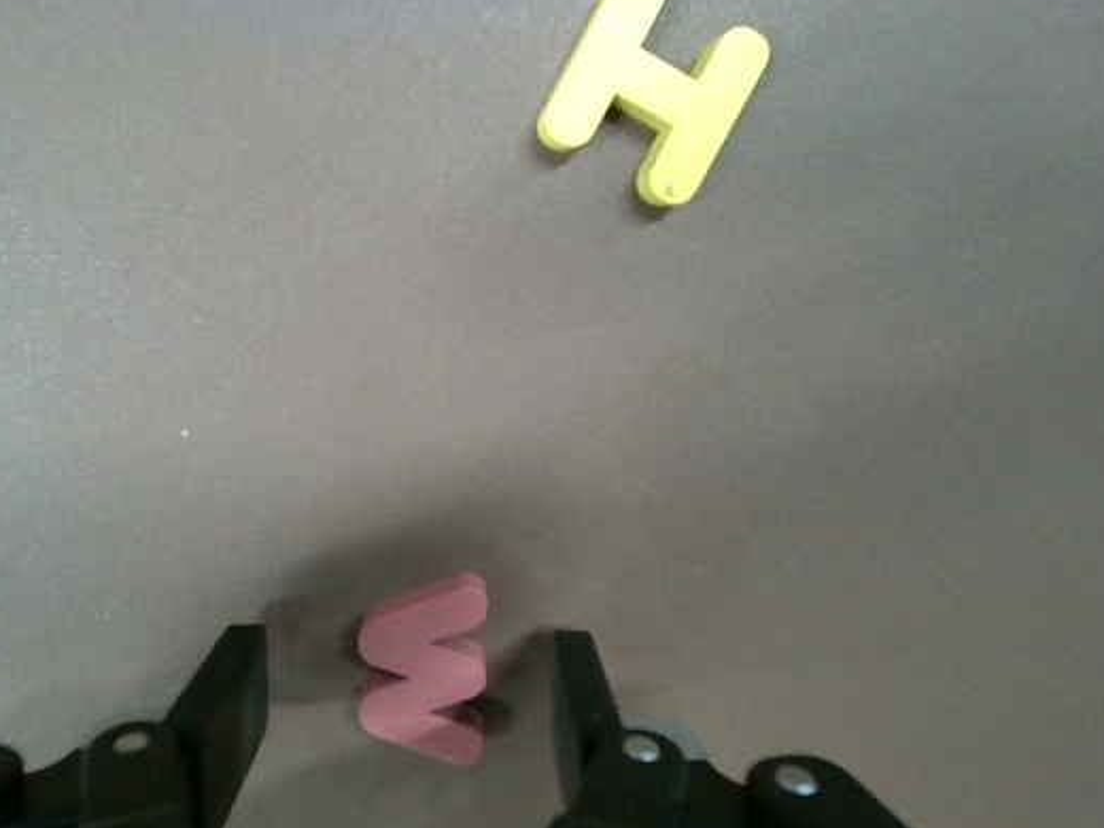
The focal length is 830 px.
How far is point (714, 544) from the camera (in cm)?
15.8
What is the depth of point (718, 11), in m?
0.143
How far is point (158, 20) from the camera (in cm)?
14.1
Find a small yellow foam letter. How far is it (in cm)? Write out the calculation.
Pixel: (691, 109)
Endpoints: (577, 45), (729, 131)
Apparent span = √((729 - 577)² + (131 - 45)²) = 175 px
True span ≈ 3.0 cm
Distance = focal length × true span / apparent span = 830 × 3.0 / 175 = 14.2 cm
